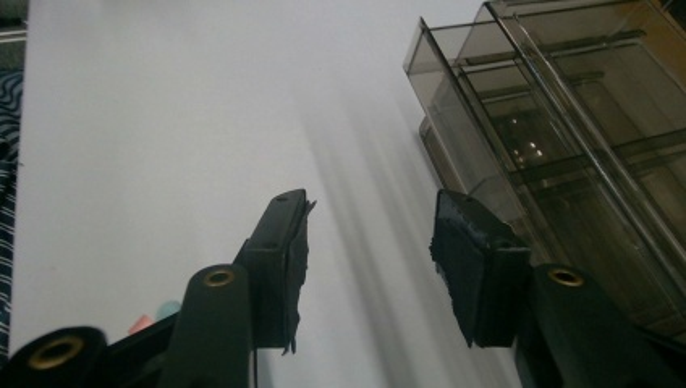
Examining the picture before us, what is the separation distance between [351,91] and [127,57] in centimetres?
16.7

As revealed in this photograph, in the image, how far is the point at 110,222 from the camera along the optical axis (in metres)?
0.20

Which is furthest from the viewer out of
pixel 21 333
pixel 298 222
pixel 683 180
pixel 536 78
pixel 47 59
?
pixel 47 59

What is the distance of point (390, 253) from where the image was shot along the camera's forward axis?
0.21 meters

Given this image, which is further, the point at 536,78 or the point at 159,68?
the point at 159,68

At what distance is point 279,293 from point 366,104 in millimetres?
211

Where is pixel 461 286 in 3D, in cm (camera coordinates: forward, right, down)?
(8.2, 2.8, 2.2)

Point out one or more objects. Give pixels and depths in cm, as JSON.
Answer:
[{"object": "box", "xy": [567, 146], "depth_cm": 14.1}]

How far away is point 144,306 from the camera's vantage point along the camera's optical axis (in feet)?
0.61

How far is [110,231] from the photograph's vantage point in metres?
0.20

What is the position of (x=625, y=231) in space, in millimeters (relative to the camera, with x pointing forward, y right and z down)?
(125, 101, 14)

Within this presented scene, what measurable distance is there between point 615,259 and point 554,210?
29 mm

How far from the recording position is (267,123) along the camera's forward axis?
0.24m

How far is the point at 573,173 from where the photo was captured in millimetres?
140

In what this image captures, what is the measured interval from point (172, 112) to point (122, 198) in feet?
0.22

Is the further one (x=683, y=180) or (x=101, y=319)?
(x=683, y=180)

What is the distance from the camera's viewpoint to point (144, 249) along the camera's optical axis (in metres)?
0.20

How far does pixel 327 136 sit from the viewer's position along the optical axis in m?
0.25
